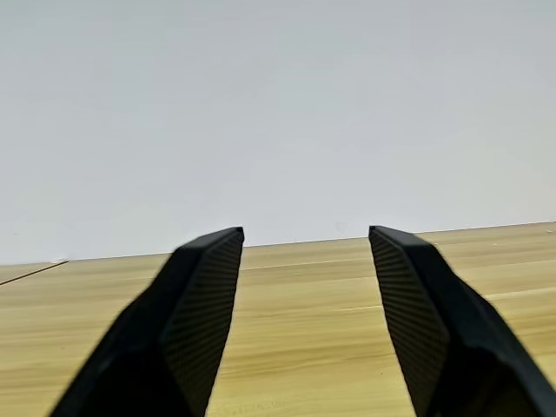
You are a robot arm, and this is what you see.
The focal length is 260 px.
what's the gap in depth from the surface at (331, 314) to the surface at (154, 78)
(Unit: centimeters) A rough figure will do. Say it as you would aloud.
Seventeen centimetres.

what's the gap in depth from the surface at (228, 243) to the surface at (279, 120)
(Unit: centimeters) A rough figure will do. Say it as you would aloud.
Forty-six centimetres.

what's the gap in depth from the surface at (289, 339) to the surface at (195, 165)
(Unit: centimeters) A rough figure will do. Say it as you would aloud.
Twenty-six centimetres.

So how far is the surface at (279, 120) from the surface at (195, 165) in centimeters? A rough figure will do. Say it as you would aloud.
Twenty centimetres.

Determine whether the surface at (333, 117) is positioned at a distance of less than 110 centimetres from the camera.
Yes.

Estimate the real-world distance between the surface at (289, 339) and the surface at (154, 78). (Unit: centimeters) A rough figure will do. Say it as you would aloud.
Fifty-four centimetres.

what's the real distance the surface at (333, 117) to the surface at (228, 243)
(Unit: centimeters) A rough figure will do. Say it as you would aloud.
Fifty-four centimetres.

